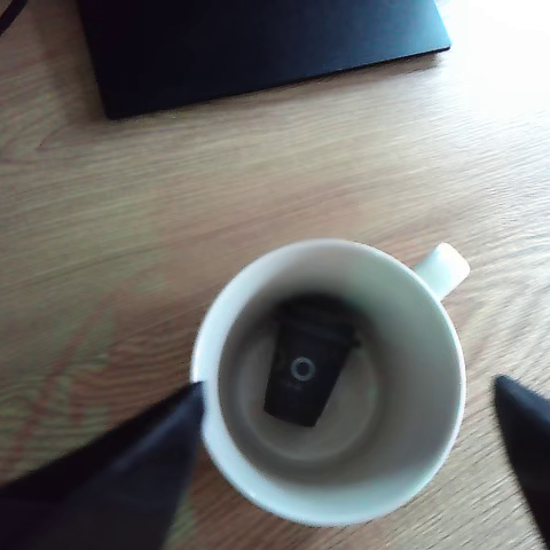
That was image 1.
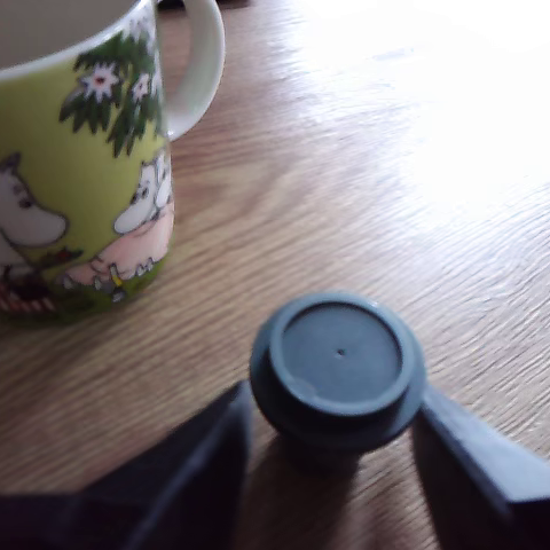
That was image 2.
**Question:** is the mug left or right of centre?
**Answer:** left

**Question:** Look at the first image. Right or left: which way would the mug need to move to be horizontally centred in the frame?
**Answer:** left

